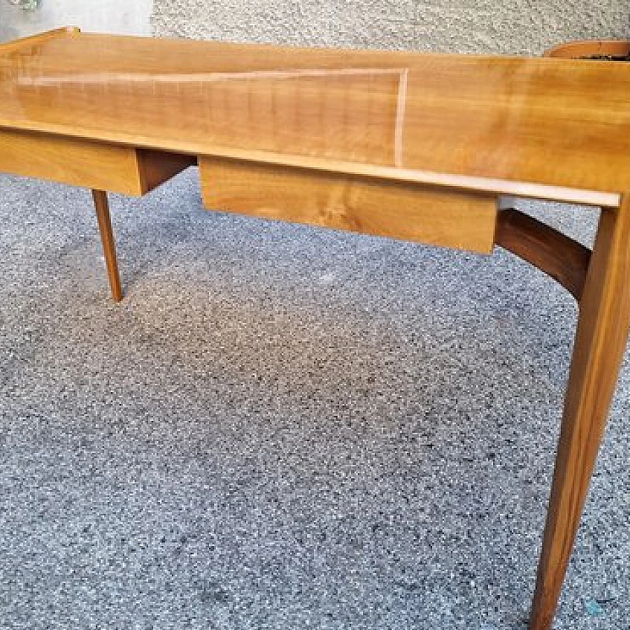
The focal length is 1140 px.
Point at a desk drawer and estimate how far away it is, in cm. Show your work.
Pixel: (351, 203)
Edge pixels: (200, 180), (494, 226)
Size in the image = √((494 − 200)² + (226 − 180)²) = 298 px
True size ≈ 43.1 cm
Depth = focal length × true size / size in the image = 1140 × 43.1 / 298 = 164.9 cm
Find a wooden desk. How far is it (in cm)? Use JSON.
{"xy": [312, 172], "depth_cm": 165.3}
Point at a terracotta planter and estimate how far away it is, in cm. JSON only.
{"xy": [623, 47], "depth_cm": 357.8}
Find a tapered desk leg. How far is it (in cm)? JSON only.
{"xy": [591, 381], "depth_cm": 161.4}
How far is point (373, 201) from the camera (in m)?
1.64
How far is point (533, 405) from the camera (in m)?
2.35
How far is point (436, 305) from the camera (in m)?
2.75
